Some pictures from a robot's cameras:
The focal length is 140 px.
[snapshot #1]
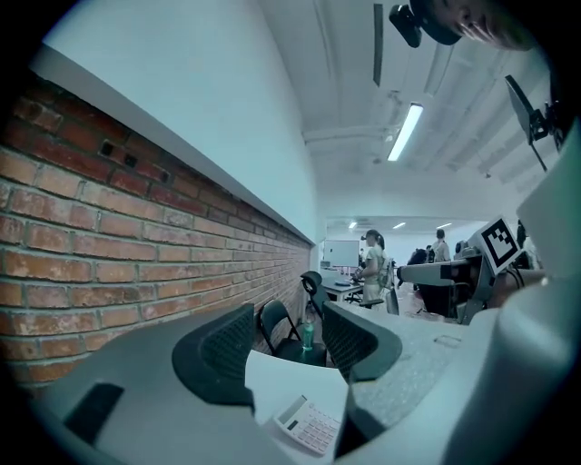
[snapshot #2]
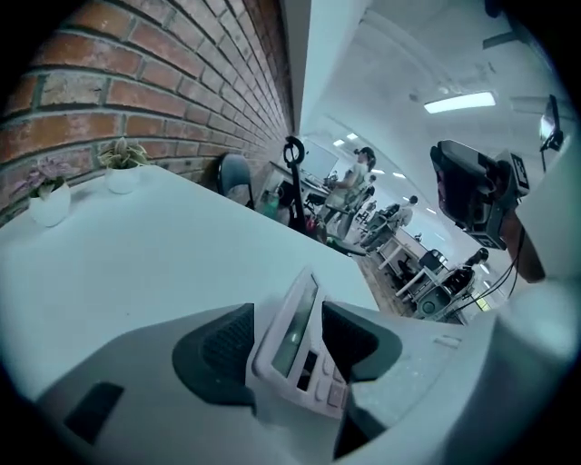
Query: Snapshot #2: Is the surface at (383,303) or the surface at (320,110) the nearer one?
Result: Weighing the surface at (383,303) against the surface at (320,110) for camera distance, the nearer is the surface at (383,303).
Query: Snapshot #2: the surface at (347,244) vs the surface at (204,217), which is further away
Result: Between the surface at (347,244) and the surface at (204,217), the object deeper in the scene is the surface at (347,244).
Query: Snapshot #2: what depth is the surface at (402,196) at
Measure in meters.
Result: Relative to the camera, the surface at (402,196) sits at a depth of 3.65 m.
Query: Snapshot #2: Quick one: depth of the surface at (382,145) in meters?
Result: Seen from the camera, the surface at (382,145) lies at a depth of 2.40 m.
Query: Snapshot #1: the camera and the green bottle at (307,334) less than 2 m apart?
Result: Yes
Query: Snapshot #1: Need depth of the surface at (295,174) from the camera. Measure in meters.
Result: The camera sees the surface at (295,174) at a depth of 1.31 m.
